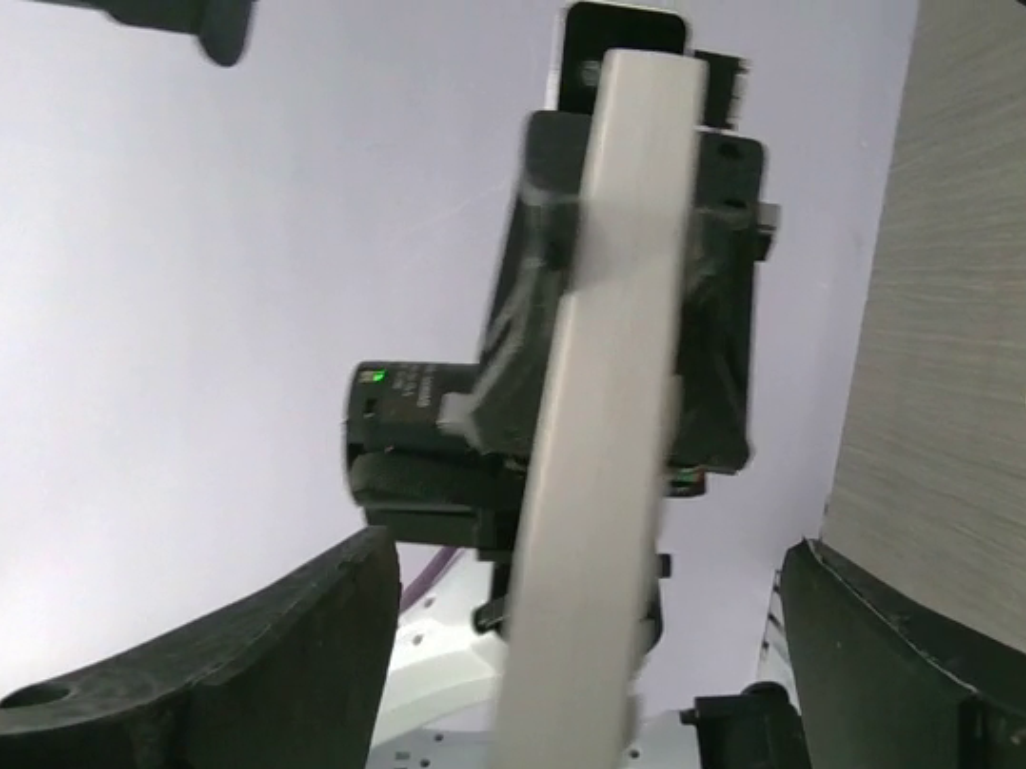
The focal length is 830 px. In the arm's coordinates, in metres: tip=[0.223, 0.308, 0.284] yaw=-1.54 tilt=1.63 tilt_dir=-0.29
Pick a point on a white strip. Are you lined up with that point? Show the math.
White strip: at (592, 503)
Where the gripper would land if it went straight down: right of the image
Offset right in the image ≈ 0.020 m (measured in the arm's xy plane; from this camera angle, the point appears left of the landing spot)
Offset up in the image ≈ -0.014 m
Image right, in the arm's axes = (cos(yaw), sin(yaw)) = (cos(-1.54), sin(-1.54)) = (0.031, -1.000)
Image up, in the arm's axes = (-sin(yaw), cos(yaw)) = (1.000, 0.031)
Move = offset right × image right + offset up × image up = 0.020 × (0.031, -1.000) + (-0.014) × (1.000, 0.031) = (-0.013, -0.020) m
Target = tip + move = (0.223, 0.308) + (-0.013, -0.020) = (0.210, 0.288) m
Length of the move = √((-0.013)² + (-0.020)²) = 0.024 m
Lined up (within 0.02 m)? 0.024 ≥ 0.02, so no
